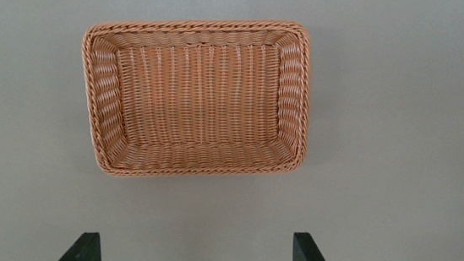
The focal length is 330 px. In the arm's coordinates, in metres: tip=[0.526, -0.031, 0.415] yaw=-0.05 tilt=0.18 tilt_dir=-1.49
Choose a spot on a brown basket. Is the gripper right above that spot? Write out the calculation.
Brown basket: pixel (192, 97)
Spot straight below the gripper: (205, 87)
Offset right in the picture ≈ -0.024 m
Offset up in the picture ≈ -0.016 m
Picture right, in the arm's axes = (cos(yaw), sin(yaw)) = (cos(-0.05), sin(-0.05)) = (0.999, -0.050)
Picture up, in the arm's axes = (-sin(yaw), cos(yaw)) = (0.050, 0.999)
Move = offset right × picture right + offset up × picture up = -0.024 × (0.999, -0.050) + (-0.016) × (0.050, 0.999) = (-0.025, -0.015) m
Goal = tip + move = (0.526, -0.031) + (-0.025, -0.015) = (0.501, -0.046) m
Distance to move = √((-0.025)² + (-0.015)²) = 0.029 m
Lined up (within 0.02 m)? 0.029 ≥ 0.02, so no
